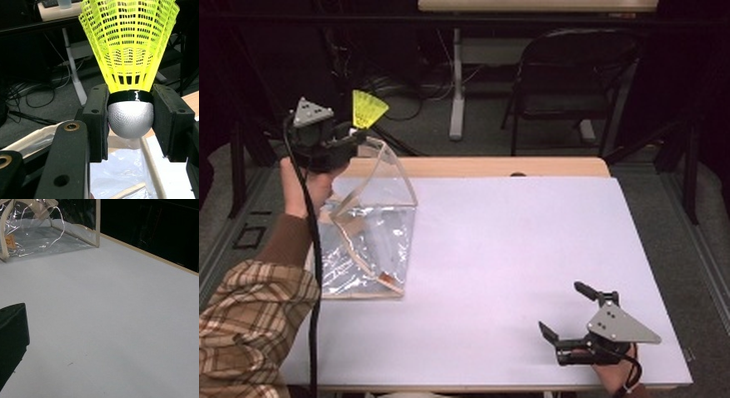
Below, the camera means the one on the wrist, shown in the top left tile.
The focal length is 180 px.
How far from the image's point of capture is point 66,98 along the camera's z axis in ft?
5.297

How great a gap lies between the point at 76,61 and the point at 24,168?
1.845 metres

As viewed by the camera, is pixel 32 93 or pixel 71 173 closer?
pixel 71 173

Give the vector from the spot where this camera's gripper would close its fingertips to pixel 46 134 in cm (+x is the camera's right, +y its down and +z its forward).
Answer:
(-8.2, 3.4, 10.3)

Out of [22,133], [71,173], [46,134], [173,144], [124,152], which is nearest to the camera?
[71,173]

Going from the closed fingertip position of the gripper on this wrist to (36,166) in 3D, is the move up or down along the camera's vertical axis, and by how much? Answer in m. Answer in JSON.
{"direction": "down", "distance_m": 0.019}

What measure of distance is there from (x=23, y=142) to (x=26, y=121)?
52.87 inches

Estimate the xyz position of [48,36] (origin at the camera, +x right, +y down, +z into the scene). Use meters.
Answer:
(-0.429, -0.541, 1.574)

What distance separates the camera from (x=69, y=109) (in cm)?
149.0

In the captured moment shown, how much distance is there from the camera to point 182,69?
4.069ft

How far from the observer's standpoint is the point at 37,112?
1.513 meters

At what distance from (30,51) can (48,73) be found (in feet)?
0.729

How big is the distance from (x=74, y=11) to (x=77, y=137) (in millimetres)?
1142

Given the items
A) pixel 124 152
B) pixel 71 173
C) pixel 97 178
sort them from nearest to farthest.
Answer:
1. pixel 71 173
2. pixel 97 178
3. pixel 124 152

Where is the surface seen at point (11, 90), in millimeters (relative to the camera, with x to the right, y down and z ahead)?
(-819, -82, 1765)

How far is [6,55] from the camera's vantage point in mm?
1502

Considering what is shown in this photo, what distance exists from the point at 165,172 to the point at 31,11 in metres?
1.366

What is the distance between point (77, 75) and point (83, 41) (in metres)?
0.307

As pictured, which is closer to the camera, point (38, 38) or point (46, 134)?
point (46, 134)

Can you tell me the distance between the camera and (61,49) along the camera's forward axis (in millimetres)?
1690

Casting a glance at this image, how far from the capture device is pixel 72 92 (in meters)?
1.667

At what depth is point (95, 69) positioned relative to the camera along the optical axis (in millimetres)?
1889

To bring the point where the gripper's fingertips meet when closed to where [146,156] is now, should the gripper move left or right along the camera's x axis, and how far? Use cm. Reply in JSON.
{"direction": "right", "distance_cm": 2.0}

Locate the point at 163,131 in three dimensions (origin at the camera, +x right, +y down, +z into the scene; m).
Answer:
(0.031, 0.015, 0.083)

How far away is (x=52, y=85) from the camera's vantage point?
68.09 inches

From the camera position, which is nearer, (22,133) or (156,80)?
(22,133)

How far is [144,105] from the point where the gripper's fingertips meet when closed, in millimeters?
20
